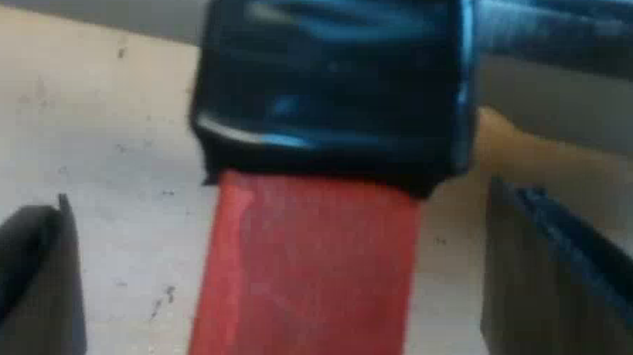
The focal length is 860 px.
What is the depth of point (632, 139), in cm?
20.6
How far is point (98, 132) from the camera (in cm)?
24.6
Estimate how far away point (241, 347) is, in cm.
8.2
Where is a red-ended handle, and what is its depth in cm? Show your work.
Position in the image: (308, 296)
Endpoints: (201, 286), (407, 311)
Apparent size = √((407 − 201)² + (311 − 286)²) = 208 px
True size ≈ 2.0 cm
Depth = focal length × true size / apparent size = 860 × 2.0 / 208 = 8.3 cm
